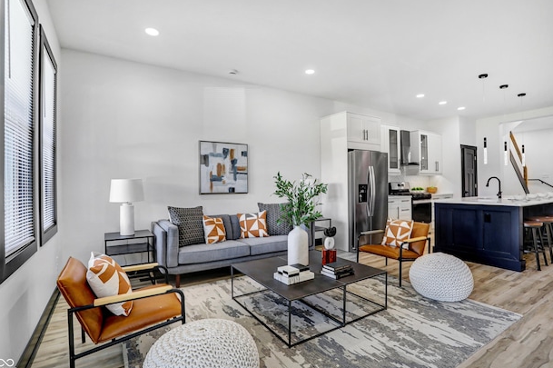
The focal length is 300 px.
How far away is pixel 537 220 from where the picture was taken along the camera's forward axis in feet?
14.3

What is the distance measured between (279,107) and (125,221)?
10.2ft

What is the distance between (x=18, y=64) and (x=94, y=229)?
2.36 metres

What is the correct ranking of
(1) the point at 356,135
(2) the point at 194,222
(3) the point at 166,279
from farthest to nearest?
(1) the point at 356,135 > (2) the point at 194,222 > (3) the point at 166,279

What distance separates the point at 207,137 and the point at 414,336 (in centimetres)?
365

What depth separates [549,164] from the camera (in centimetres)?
904

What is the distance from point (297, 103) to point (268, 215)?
2286 millimetres

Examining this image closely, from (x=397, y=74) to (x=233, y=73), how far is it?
8.31 ft

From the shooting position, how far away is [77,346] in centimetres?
225

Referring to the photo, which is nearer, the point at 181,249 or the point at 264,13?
the point at 264,13

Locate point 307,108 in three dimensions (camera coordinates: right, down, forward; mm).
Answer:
(591, -1441, 5684)

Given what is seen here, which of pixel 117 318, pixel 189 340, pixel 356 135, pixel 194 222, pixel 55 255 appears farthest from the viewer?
pixel 356 135

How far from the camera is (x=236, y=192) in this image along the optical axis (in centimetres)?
481

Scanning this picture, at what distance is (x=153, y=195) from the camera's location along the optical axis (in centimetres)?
418

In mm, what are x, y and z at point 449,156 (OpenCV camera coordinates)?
(4420, -696, 7560)

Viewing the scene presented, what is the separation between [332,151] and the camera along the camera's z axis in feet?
18.4

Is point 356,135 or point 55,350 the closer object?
point 55,350

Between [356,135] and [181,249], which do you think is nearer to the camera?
[181,249]

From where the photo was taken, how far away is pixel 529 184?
9437 millimetres

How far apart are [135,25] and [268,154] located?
8.82 feet

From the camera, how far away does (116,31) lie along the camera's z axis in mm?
3293

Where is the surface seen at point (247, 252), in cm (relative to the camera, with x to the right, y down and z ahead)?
(-37, 87, 385)

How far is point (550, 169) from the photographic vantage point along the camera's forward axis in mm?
9018
